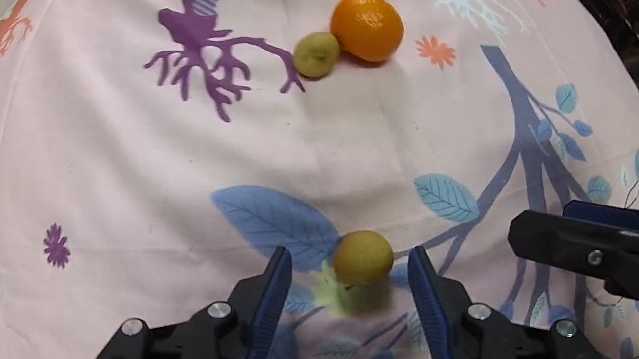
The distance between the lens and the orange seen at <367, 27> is 16.1 cm.
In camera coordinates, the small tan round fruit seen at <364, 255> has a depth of 13.3 cm.
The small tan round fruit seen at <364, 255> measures 2.8 cm across.
